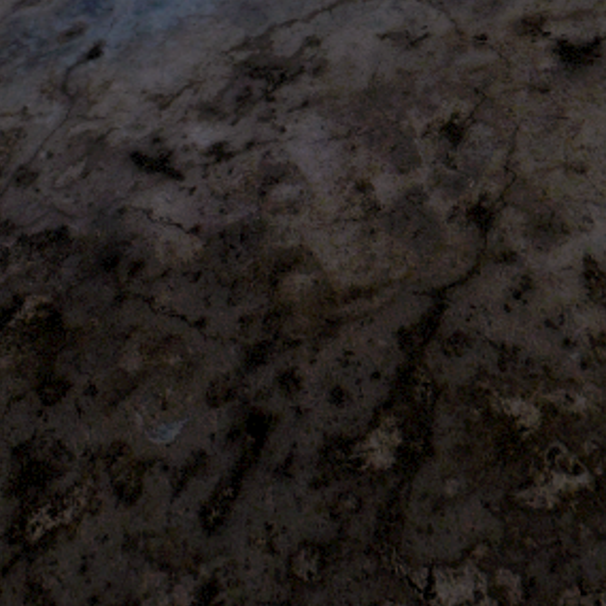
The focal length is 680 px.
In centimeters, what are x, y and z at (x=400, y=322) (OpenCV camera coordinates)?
(23, 4, 151)

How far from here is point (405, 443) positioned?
1372 millimetres

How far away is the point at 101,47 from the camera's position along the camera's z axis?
2.34 metres

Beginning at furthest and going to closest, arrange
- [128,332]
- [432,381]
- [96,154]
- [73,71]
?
1. [73,71]
2. [96,154]
3. [128,332]
4. [432,381]

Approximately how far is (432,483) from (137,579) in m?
0.62

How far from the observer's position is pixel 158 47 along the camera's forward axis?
2254 mm

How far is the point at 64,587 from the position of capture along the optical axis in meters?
1.46

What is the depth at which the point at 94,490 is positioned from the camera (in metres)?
1.55

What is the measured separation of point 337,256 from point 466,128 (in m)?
0.49

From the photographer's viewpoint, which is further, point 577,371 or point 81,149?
point 81,149

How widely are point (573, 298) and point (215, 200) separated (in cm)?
96

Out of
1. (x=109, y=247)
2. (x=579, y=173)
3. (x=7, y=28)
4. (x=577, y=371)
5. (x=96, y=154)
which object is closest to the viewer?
(x=577, y=371)

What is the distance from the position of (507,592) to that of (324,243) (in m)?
0.88

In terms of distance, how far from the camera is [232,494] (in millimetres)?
1439

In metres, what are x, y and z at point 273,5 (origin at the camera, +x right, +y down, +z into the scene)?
(-0.08, -0.95, 2.20)

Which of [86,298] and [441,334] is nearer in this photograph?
[441,334]

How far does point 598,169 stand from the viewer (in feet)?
5.05

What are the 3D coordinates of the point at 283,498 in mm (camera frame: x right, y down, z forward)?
(-29, 395, 1399)

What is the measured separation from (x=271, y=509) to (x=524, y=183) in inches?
37.0

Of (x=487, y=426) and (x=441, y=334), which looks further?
(x=441, y=334)

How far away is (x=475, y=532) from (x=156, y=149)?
1375mm

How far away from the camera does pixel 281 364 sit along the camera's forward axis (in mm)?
1551

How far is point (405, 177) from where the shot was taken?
5.58 feet
